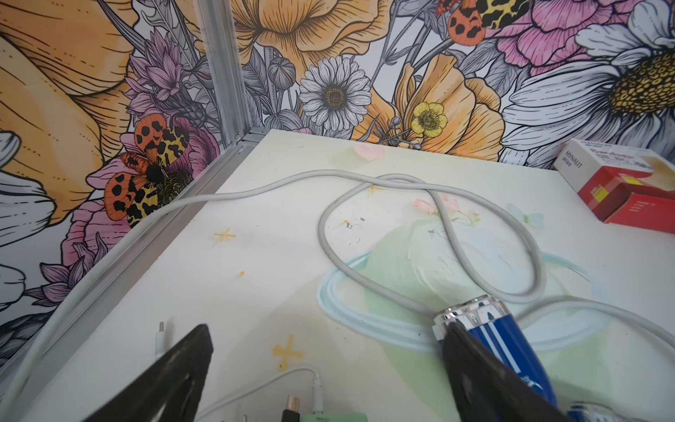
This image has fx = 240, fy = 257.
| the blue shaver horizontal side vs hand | right |
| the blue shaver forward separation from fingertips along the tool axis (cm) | 4.9 |
